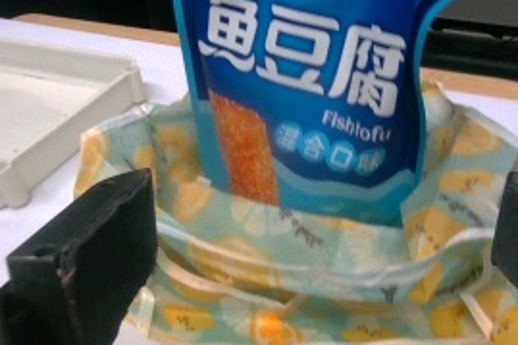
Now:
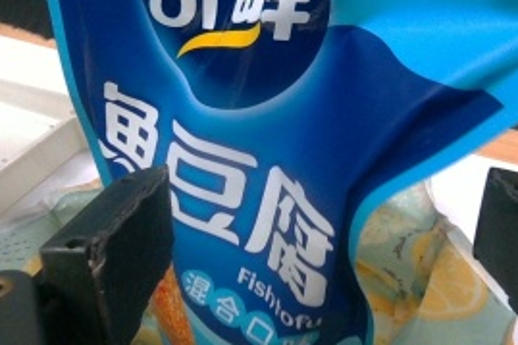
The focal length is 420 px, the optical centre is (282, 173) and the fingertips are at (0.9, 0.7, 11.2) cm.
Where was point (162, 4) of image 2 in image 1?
out of view
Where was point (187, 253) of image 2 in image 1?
[281, 108]
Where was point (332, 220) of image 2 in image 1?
[404, 34]
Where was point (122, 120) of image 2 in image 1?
[223, 19]
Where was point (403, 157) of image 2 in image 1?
out of view
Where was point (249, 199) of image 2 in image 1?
[331, 56]
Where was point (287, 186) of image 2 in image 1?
[364, 33]
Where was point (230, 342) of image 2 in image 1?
[312, 179]
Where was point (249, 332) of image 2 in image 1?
[332, 159]
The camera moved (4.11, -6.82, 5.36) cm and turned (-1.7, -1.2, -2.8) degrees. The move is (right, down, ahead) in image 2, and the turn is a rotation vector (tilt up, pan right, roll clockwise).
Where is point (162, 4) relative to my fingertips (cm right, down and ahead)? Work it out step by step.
In image 1: out of view, so can't triangulate
Depth by eye ≈ 13.0 cm
Right of the camera = (x - centre x) * depth / focal length = (162 - 282) * 13.0 / 420 = -3.7 cm
Down from the camera = (y - centre y) * depth / focal length = (4 - 173) * 13.0 / 420 = -5.2 cm
Offset = (right, down, depth) - fingertips = (-3.7, -5.2, 13.0) - (0.9, 0.7, 11.2) = (-4.6, -5.9, 1.8) cm
Between the fingers? no
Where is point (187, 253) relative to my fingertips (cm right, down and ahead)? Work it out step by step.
In image 1: (281, 108)
Lens distortion: small
Without the rotation = (281, 108) rotated by (1.7, 1.2, 2.8) degrees = (293, 95)
Parallax in y = 95 - 253 = -158 px
Pixels from centre = 95 - 173 = -78 px
Depth = (focal length * move down - pixels from centre * move ahead) / parallax = (420 * (-6.82) - (-78) * 5.36) / (-158) = (-2864.4 - (-418.08)) / (-158) = -2446.32 / (-158) = 15.5 cm
Right of the camera = (x - centre x) * depth / focal length = (187 - 282) * 15.5 / 420 = -3.5 cm
Down from the camera = (y - centre y) * depth / focal length = (253 - 173) * 15.5 / 420 = 3.0 cm
Offset = (right, down, depth) - fingertips = (-3.5, 3.0, 15.5) - (0.9, 0.7, 11.2) = (-4.4, 2.3, 4.3) cm
Between the fingers? no
